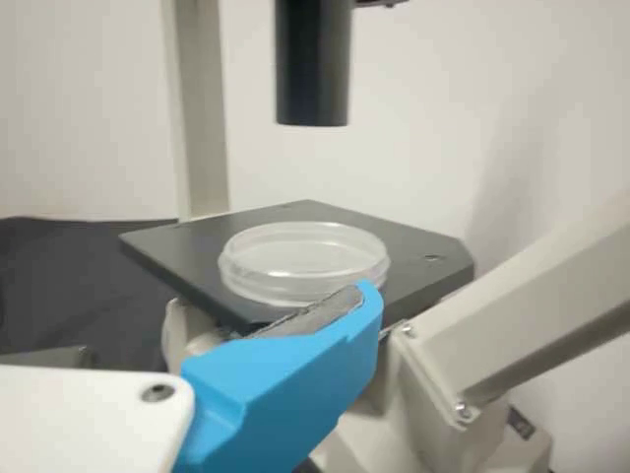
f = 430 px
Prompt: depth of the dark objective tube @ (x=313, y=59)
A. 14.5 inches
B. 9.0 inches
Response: B. 9.0 inches

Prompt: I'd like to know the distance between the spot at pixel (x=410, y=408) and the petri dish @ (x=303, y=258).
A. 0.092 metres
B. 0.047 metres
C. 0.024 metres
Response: A. 0.092 metres

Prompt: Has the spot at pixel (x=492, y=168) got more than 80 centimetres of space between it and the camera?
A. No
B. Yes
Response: A. No

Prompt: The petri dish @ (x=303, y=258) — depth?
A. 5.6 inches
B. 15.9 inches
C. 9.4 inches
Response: C. 9.4 inches

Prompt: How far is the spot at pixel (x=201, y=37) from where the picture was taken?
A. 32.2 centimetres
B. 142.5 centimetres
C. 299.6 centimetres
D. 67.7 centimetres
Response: A. 32.2 centimetres

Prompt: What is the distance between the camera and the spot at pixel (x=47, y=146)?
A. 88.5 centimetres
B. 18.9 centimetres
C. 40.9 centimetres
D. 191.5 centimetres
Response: A. 88.5 centimetres

